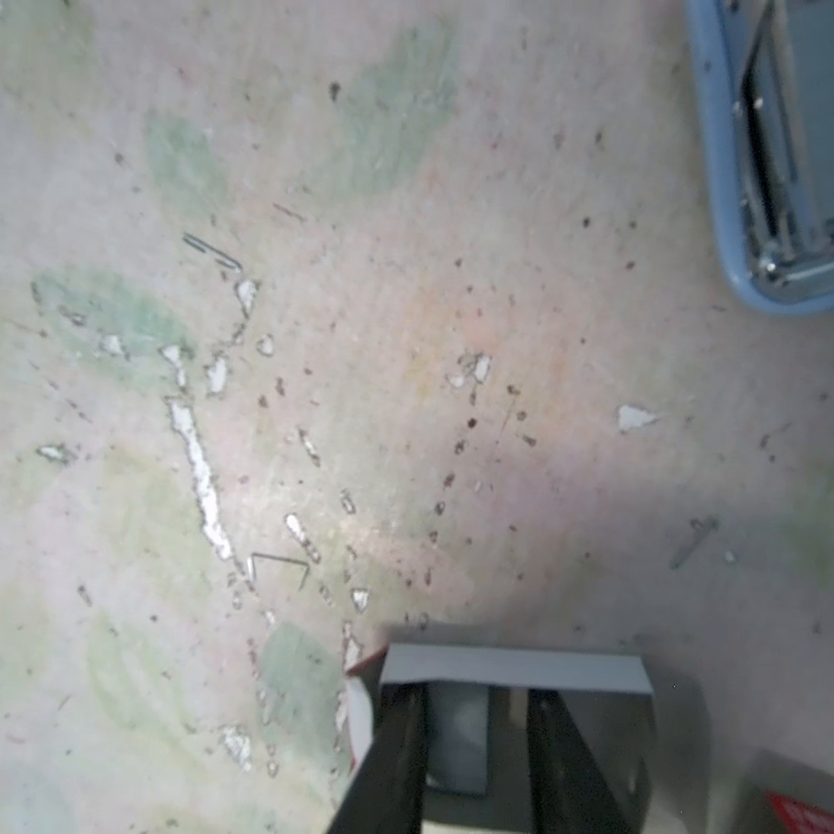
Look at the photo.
Distance and direction, both horizontal and vertical, from the gripper's aim to the staples @ (x=456, y=745)? (in millimetres)
Left 2 millimetres, then down 4 millimetres
What's the distance from my viewpoint to the staples @ (x=456, y=745)? (in millimetres)
Around 92 millimetres
